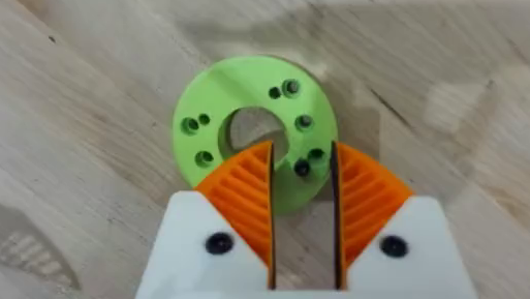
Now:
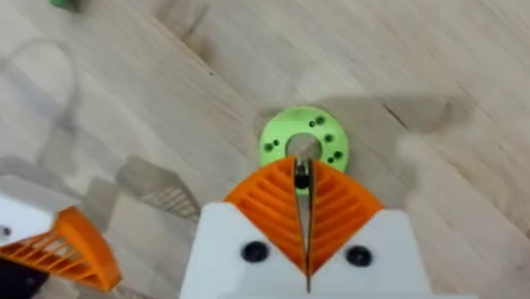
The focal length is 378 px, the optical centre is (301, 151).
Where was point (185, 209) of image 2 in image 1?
[46, 265]
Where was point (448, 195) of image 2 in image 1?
[480, 238]
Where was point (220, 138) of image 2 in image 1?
[85, 151]
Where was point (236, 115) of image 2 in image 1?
[106, 112]
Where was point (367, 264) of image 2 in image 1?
on the gripper
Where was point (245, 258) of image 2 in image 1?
on the gripper
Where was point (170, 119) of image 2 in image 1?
out of view
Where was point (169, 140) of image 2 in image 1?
[1, 157]
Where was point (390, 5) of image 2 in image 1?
out of view
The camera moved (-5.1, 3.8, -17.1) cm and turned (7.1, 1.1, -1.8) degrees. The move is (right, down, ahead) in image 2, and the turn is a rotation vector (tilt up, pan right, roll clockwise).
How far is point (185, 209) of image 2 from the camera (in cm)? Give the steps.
Match in image 1: (46, 265)
Lens distortion: small
Corrected for the turn = (46, 265) rotated by (-7.1, -1.1, 1.8) degrees = (19, 311)
Disparity in x = 19 − 185 = -166 px
Pixels from centre = 19 − 301 = -282 px
Depth = (focal length × move right − pixels from centre × move ahead) / disparity = (378 × (-5.1) − (-282) × (-17.1)) / (-166) = (-1927.8 − 4822.2) / (-166) = -6750 / (-166) = 40.7 cm
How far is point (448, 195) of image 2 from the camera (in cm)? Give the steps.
Match in image 1: (480, 238)
Lens distortion: small
Corrected for the turn = (480, 238) rotated by (-7.1, -1.1, 1.8) degrees = (474, 294)
Disparity in y = 294 − 195 = 99 px
Pixels from centre = 294 − 151 = 143 px
Depth = (focal length × move down − pixels from centre × move ahead) / disparity = (378 × 3.8 − 143 × (-17.1)) / 99 = (1436.4 − (-2445.3)) / 99 = 3881.7 / 99 = 39.2 cm
